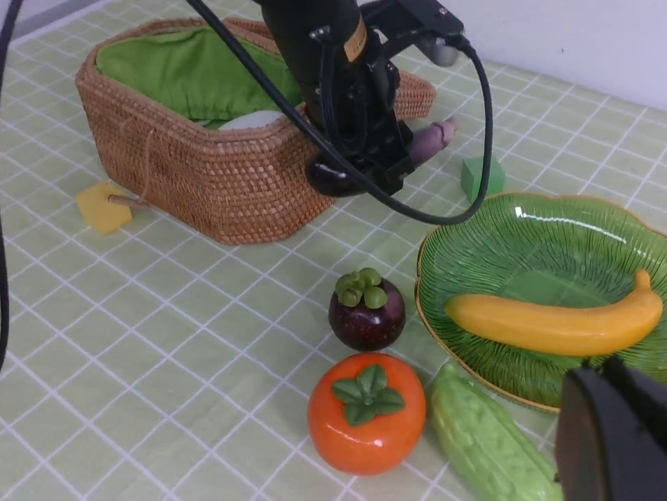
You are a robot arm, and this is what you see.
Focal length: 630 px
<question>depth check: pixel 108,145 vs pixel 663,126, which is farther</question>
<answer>Pixel 663,126</answer>
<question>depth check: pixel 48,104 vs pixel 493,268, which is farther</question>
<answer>Pixel 48,104</answer>
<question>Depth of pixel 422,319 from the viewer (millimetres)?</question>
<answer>504 millimetres</answer>
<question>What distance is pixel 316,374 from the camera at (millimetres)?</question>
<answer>517 millimetres</answer>
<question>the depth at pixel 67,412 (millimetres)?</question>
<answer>500 millimetres</answer>
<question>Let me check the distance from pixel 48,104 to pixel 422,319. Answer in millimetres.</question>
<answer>605 millimetres</answer>
